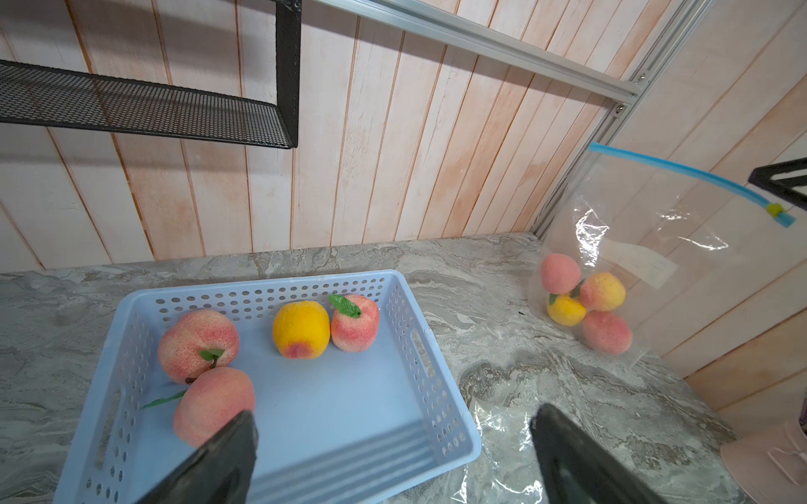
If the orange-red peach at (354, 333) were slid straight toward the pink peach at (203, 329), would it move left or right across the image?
left
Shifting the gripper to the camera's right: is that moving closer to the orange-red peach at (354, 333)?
no
